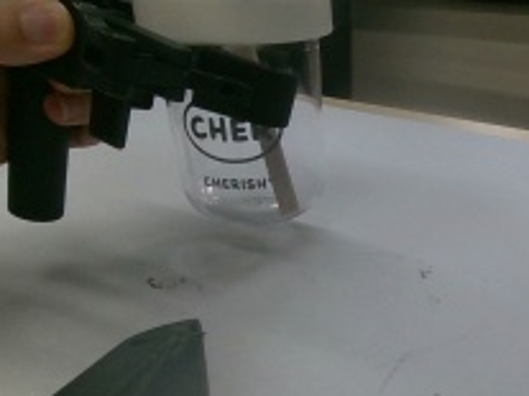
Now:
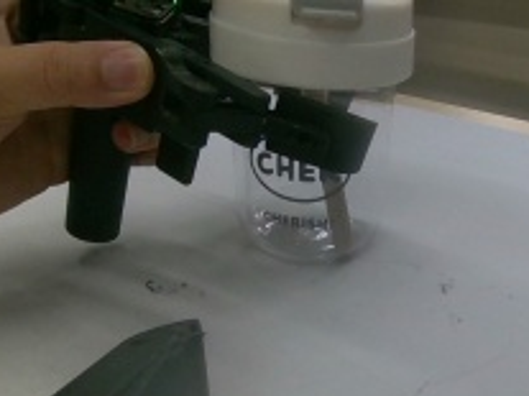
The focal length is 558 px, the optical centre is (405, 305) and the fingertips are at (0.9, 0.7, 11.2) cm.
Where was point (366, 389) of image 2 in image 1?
[349, 365]
